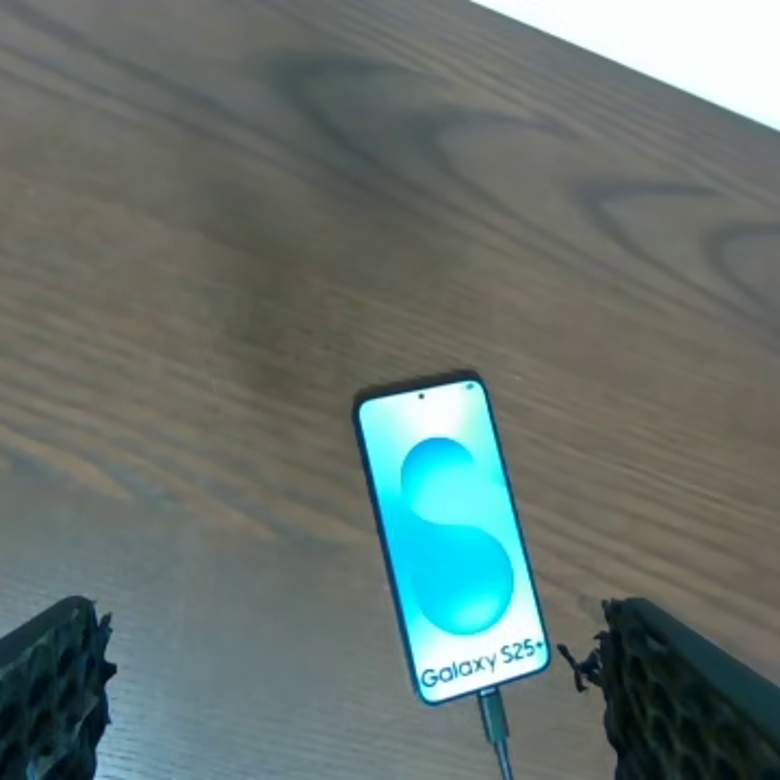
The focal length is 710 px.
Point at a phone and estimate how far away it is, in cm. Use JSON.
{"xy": [475, 638], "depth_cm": 35.6}
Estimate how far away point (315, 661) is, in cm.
34.5
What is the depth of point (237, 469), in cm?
35.4
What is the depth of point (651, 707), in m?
0.08
